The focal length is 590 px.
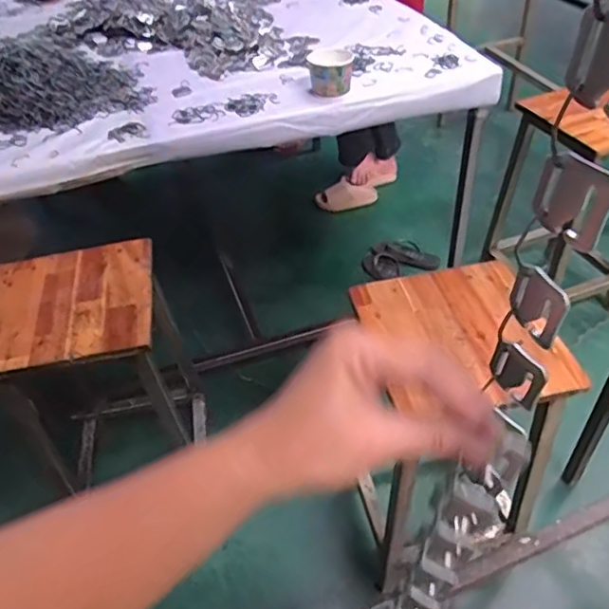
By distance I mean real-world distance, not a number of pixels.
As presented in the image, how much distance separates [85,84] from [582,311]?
1.502 meters

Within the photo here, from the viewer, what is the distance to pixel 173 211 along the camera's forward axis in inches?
81.94

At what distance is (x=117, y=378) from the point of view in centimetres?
181.0

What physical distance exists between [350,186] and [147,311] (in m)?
1.441

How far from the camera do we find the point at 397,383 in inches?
10.65

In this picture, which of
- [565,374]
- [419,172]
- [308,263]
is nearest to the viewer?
[565,374]

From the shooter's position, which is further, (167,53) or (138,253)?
(167,53)

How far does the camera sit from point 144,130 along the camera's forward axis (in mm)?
1195

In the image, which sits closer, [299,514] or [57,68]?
[57,68]

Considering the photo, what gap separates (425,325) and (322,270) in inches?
48.96

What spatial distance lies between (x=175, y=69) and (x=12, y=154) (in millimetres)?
427

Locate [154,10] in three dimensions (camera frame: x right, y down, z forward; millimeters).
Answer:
(-390, -762, 1534)

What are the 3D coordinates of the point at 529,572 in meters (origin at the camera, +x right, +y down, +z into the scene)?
(0.503, 0.598, 1.319)

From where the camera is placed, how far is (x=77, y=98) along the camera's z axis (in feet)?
4.060

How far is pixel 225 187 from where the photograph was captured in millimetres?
2140

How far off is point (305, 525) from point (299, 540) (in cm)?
3.4

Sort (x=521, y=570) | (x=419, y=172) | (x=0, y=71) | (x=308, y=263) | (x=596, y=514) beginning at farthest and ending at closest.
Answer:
(x=419, y=172)
(x=308, y=263)
(x=521, y=570)
(x=0, y=71)
(x=596, y=514)

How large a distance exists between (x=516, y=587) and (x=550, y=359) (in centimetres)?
69.4

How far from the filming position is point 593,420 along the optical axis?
126.0 centimetres

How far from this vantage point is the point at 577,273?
6.358ft

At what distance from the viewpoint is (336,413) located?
272 mm

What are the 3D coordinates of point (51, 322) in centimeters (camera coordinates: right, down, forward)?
(-43.3, 3.0, 101.3)

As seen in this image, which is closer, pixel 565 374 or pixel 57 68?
pixel 565 374
